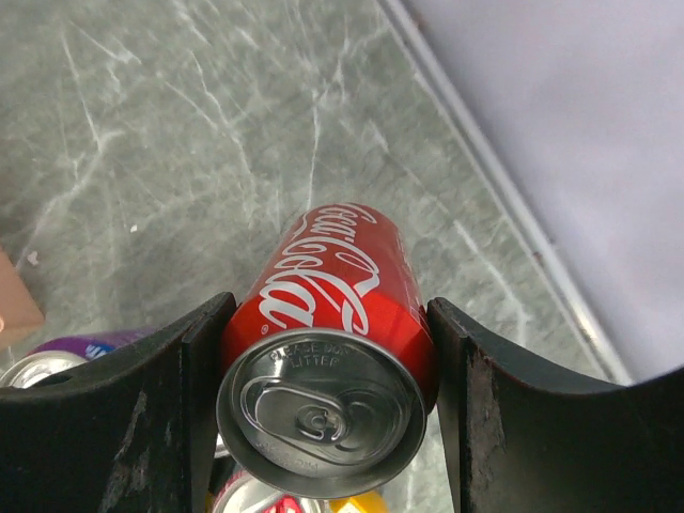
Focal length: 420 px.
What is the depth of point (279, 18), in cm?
35.1
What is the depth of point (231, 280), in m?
0.33
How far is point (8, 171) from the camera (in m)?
0.32
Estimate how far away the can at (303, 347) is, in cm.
11.4
